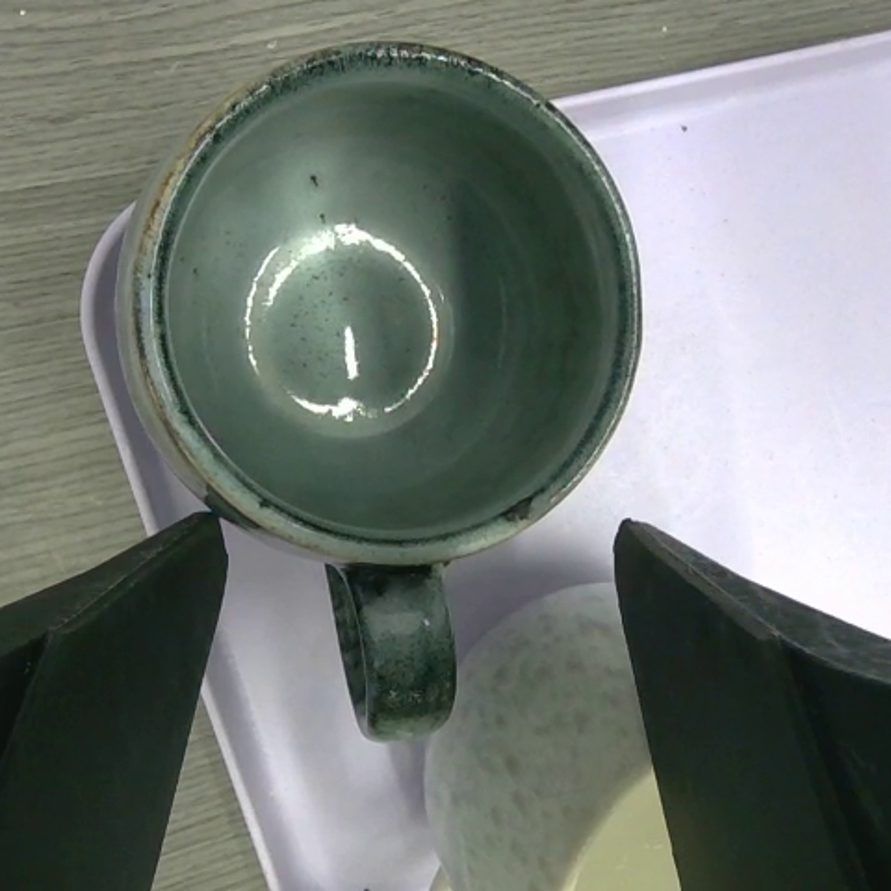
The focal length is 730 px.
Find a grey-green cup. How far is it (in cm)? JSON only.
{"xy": [381, 270], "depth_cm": 15.5}
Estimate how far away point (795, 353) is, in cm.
22.7
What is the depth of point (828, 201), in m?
0.224
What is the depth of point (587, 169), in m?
0.119
